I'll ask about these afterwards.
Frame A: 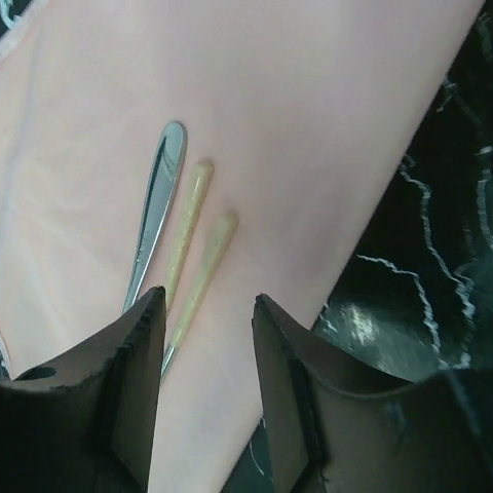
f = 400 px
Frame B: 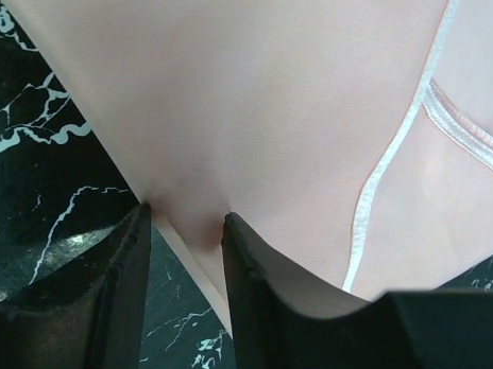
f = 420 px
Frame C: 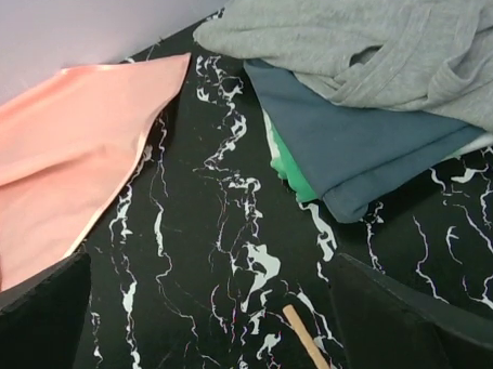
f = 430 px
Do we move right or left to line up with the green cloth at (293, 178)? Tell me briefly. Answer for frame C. Relative to the gripper, the green cloth at (293, 178) is on the right.
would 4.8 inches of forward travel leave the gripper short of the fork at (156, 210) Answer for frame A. nope
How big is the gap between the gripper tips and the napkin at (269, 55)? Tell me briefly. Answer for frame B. The distance separating the napkin at (269, 55) from the fingertips is 2.5 inches.
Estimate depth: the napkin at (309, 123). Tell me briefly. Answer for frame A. The z-distance from the camera to the napkin at (309, 123) is 5.9 inches.
